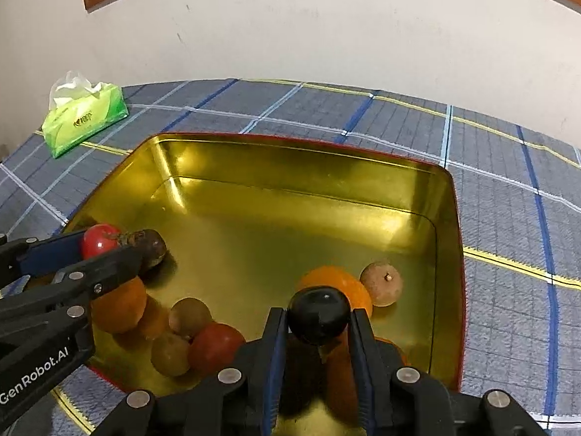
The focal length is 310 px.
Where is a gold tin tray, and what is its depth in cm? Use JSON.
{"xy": [248, 213], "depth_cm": 22.4}
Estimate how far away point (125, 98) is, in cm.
42.4
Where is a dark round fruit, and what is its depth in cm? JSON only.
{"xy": [319, 311], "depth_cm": 10.9}
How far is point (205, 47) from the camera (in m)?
0.514
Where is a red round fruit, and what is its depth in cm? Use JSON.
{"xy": [212, 352], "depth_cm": 12.8}
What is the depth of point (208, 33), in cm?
48.7
